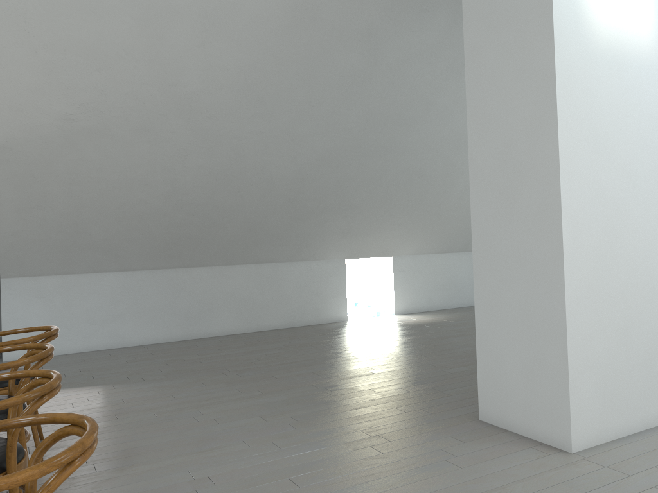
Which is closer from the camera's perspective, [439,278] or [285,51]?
[285,51]

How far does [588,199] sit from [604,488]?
1495 millimetres

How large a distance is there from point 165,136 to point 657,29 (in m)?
4.03

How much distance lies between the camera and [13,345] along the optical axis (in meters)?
3.16

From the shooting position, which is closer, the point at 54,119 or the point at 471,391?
the point at 471,391

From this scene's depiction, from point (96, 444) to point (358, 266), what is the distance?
67.0 ft

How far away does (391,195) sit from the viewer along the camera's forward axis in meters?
7.40

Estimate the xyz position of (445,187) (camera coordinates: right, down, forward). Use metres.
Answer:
(1.57, -0.57, 7.66)

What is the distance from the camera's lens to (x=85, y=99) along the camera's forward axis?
476cm

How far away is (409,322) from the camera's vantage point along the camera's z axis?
795 centimetres

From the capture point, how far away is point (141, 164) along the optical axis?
554 cm

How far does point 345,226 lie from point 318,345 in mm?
1825

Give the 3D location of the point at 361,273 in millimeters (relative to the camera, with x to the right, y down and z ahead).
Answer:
(1245, 1679, 21853)

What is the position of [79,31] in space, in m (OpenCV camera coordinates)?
(-1.87, -1.48, 4.26)

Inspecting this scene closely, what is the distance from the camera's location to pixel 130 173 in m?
5.59

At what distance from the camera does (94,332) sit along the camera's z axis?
6.67m

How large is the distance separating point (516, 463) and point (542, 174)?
5.14 ft

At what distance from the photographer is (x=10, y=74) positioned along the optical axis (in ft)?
14.3

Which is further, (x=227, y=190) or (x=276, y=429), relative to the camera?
(x=227, y=190)

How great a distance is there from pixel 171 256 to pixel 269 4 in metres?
3.46

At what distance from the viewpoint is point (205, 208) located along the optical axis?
6.39m

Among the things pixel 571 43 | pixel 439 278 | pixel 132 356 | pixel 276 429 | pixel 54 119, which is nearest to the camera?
pixel 571 43

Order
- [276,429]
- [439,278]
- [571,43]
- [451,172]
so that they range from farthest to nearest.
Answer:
[439,278]
[451,172]
[276,429]
[571,43]
